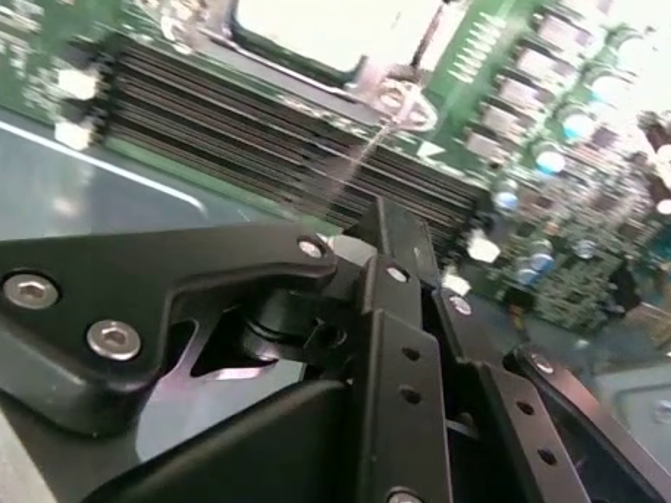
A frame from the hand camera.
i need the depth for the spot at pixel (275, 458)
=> Approx. 7.3cm
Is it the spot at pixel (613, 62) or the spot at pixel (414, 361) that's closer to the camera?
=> The spot at pixel (414, 361)
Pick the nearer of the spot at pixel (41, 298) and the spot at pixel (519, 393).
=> The spot at pixel (41, 298)
